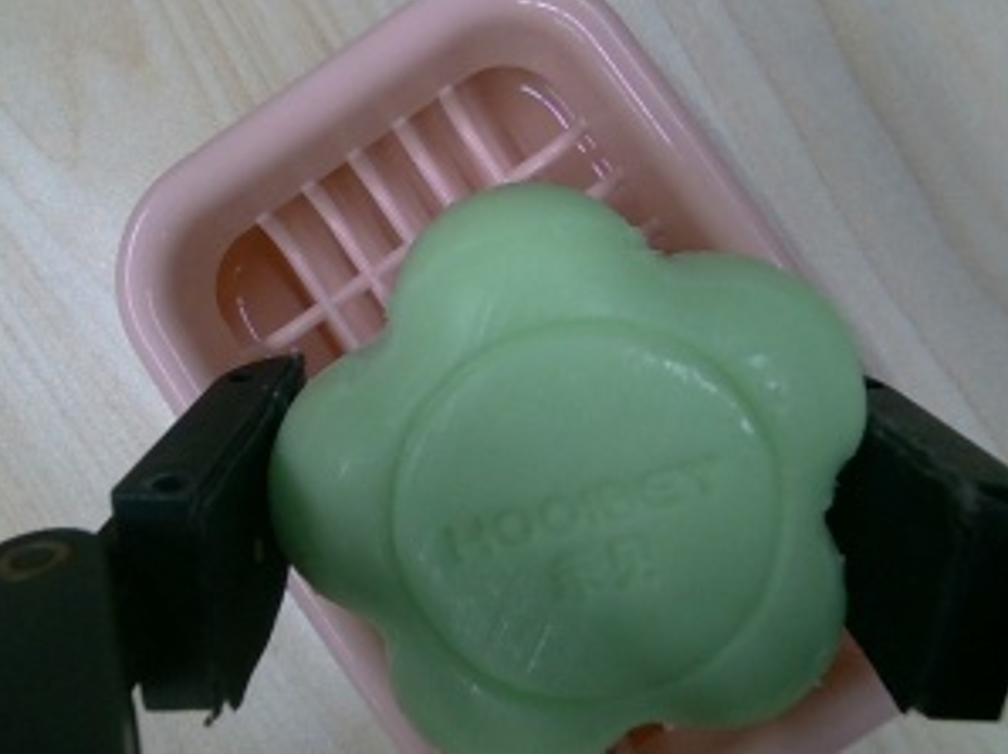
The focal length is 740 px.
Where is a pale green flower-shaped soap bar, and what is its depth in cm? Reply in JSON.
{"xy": [556, 461], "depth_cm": 6.1}
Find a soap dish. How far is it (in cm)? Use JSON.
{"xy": [498, 86], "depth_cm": 11.8}
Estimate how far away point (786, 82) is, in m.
0.132
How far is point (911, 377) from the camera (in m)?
0.131
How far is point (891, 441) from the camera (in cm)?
7.5
